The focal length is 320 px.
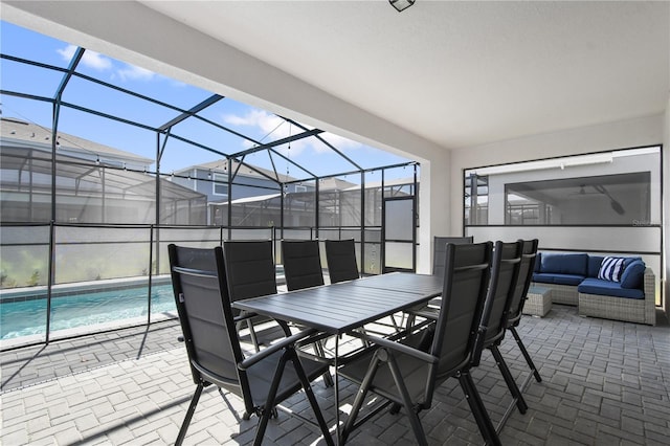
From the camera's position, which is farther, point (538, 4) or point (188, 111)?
point (188, 111)

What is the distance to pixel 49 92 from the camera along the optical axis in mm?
4879

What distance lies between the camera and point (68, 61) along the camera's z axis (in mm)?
4016

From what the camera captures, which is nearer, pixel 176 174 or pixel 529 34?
pixel 529 34

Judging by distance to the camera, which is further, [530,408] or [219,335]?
[530,408]

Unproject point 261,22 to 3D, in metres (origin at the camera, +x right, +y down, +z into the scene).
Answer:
(-0.66, -1.80, 2.86)

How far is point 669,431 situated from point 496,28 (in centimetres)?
332

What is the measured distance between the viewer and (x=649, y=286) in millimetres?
4324

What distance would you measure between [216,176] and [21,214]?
3.74 metres

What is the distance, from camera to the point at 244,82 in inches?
133

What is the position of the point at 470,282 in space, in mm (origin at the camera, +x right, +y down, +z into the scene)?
(703, 307, 1650)

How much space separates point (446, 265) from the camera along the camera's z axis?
4.89ft

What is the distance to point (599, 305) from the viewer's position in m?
4.68

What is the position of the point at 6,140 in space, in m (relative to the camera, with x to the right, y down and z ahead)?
(-5.49, -1.38, 5.33)

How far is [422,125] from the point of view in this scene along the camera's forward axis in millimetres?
5613

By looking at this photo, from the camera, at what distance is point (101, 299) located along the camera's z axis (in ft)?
22.2

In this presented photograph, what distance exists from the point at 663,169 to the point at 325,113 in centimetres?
536

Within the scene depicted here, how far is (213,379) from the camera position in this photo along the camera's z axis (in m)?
1.60

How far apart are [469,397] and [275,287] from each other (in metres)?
1.94

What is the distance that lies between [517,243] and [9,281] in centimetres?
703

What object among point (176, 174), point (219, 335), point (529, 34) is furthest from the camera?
point (176, 174)

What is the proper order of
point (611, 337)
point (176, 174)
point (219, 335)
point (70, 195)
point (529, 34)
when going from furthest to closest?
point (176, 174)
point (70, 195)
point (611, 337)
point (529, 34)
point (219, 335)

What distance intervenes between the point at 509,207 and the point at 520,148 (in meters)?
1.22
